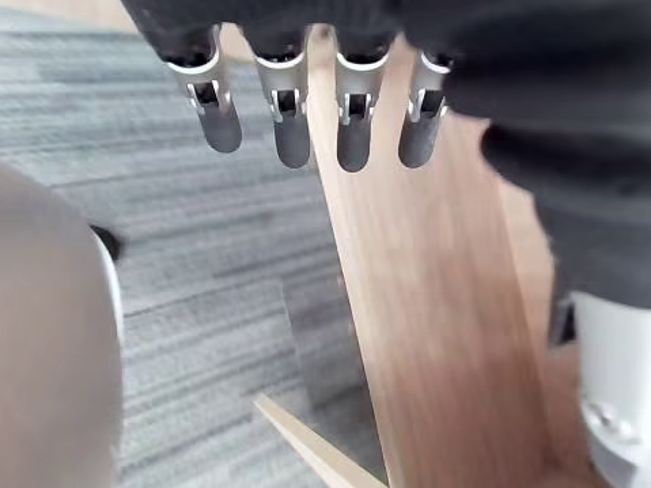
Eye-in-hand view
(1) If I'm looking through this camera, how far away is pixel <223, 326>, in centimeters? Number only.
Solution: 61.2
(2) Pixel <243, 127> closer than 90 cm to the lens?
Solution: Yes.
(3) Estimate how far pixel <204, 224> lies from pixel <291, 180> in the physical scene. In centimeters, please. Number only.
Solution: 16.0
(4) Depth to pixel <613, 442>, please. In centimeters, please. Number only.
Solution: 6.4
